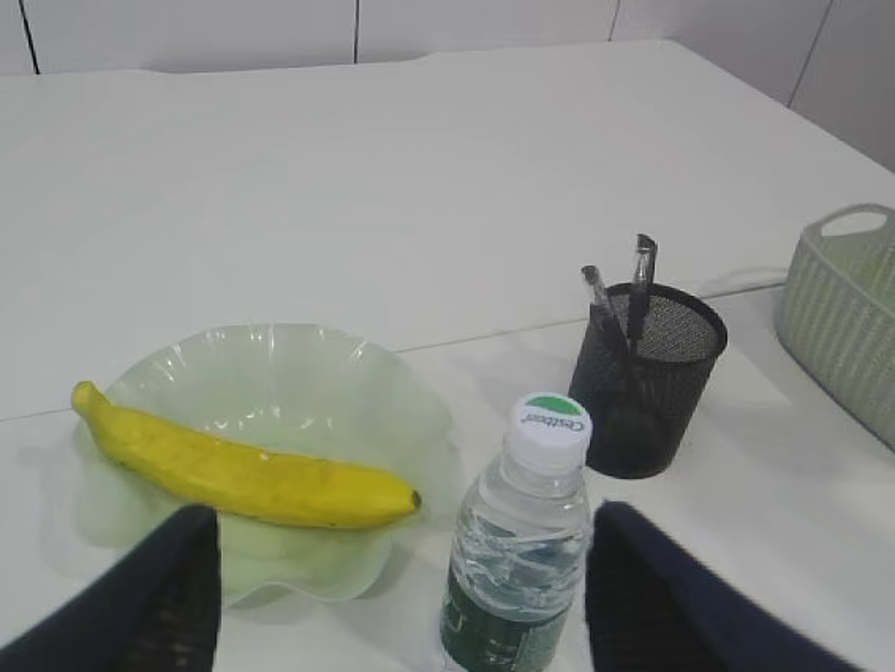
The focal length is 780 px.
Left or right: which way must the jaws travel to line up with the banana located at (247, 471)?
left
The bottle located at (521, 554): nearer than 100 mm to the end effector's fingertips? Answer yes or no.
no
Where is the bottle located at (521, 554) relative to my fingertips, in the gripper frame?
right by 51 mm, down by 121 mm, forward by 172 mm
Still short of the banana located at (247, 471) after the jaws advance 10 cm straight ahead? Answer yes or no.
yes
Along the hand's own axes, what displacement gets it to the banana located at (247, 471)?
left by 89 mm, down by 157 mm, forward by 301 mm
